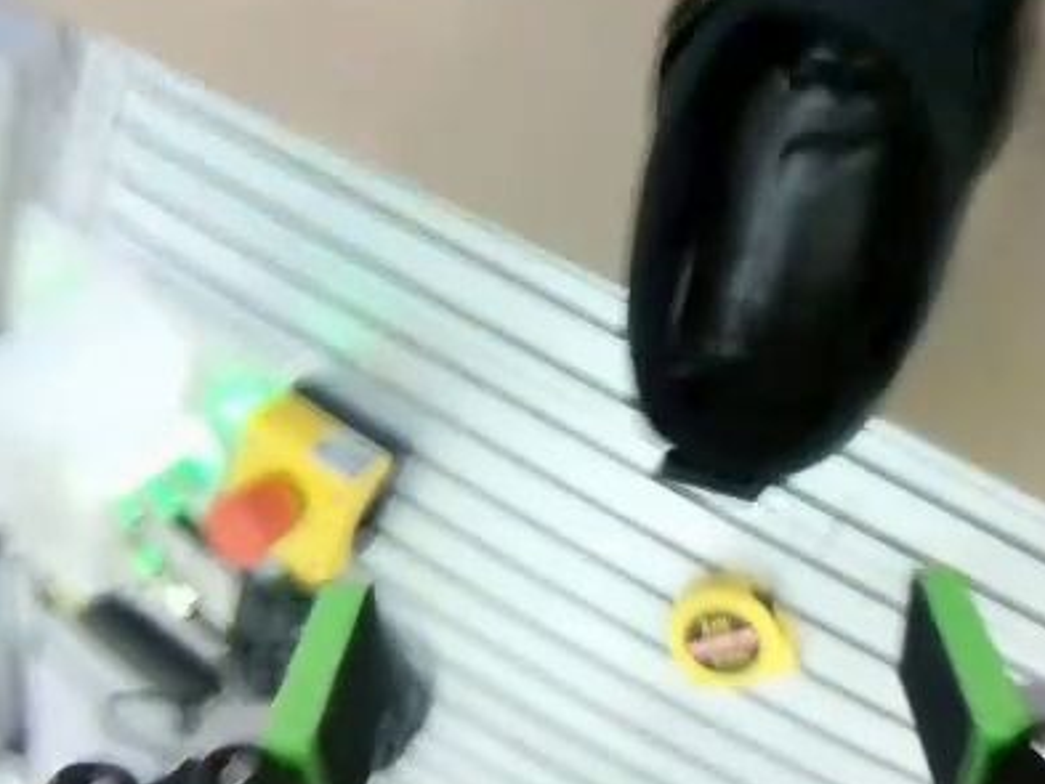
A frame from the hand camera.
**If the camera were level and pointing due south, would the glossy black leather dress shoe @ (846,17) be toward the east or west?**
West.

**Assuming grippers parked at each side edge of the image and the closer one picks things up, will the right gripper pick up the glossy black leather dress shoe @ (846,17)?**
Yes.

**Tallying items from right to left across the image, does the red button @ (253,514) get tallied before the yellow tape measure @ (732,641)?**
No.

**Is this statement true or false: the yellow tape measure @ (732,641) is not to the right of the red button @ (253,514)?**
False.

**Someone ordered these by distance from the lens, farthest first: the yellow tape measure @ (732,641), then the glossy black leather dress shoe @ (846,17). Is that wrong or correct?**
Correct.

